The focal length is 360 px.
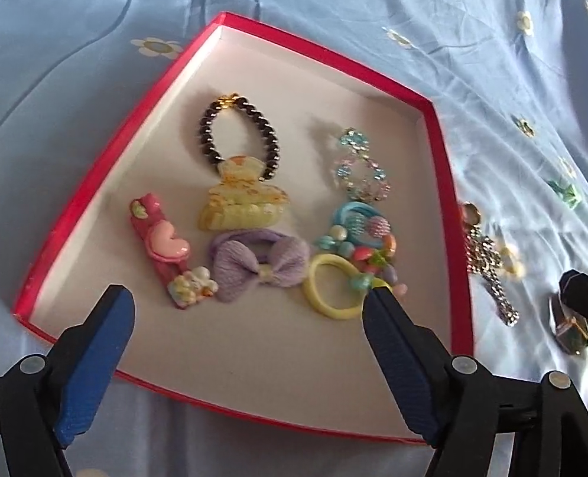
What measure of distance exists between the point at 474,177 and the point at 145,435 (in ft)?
1.082

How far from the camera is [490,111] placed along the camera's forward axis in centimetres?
38.8

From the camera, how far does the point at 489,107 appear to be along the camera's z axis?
0.389 m

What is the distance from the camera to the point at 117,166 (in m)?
0.171

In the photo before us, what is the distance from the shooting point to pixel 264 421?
12.9 centimetres

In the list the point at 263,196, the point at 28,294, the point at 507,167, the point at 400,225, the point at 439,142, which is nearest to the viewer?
the point at 28,294

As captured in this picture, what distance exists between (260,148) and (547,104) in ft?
2.040

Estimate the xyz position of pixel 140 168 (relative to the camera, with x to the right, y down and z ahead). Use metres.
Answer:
(-0.085, -0.038, 0.187)

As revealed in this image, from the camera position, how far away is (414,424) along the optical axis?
76 millimetres

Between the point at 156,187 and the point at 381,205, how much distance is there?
0.148 metres

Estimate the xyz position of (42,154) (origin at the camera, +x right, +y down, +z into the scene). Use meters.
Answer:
(-0.135, -0.042, 0.158)

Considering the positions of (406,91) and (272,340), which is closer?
(272,340)

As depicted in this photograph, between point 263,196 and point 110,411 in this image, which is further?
point 263,196

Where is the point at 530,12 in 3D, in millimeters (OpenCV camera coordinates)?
(464, -394, 478)

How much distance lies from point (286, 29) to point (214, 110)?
0.154 metres

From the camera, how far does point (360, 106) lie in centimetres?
30.1

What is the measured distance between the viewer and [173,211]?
183 millimetres

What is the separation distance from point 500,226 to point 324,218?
186 mm

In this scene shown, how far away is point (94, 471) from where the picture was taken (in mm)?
111

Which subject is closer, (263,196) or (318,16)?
(263,196)

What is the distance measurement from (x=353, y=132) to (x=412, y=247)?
9.9 centimetres

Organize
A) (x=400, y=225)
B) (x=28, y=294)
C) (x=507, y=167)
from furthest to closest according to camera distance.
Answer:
(x=507, y=167)
(x=400, y=225)
(x=28, y=294)

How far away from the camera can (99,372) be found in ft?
0.255
